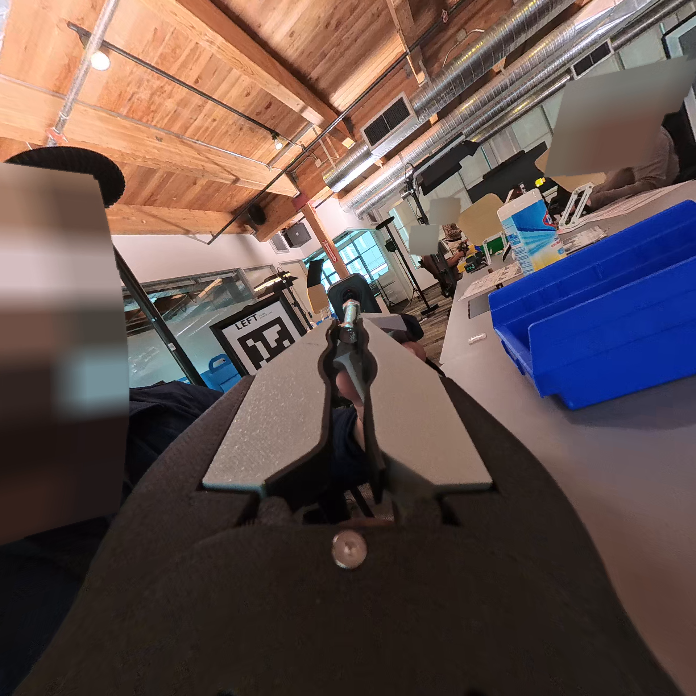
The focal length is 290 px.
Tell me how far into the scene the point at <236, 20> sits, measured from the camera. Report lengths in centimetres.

around 246.7 cm

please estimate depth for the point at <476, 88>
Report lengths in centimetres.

around 469.4 cm

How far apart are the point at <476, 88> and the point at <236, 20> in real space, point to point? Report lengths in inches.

around 157.4 in

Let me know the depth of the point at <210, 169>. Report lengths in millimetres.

around 3456 mm

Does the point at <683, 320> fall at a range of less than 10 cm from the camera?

no

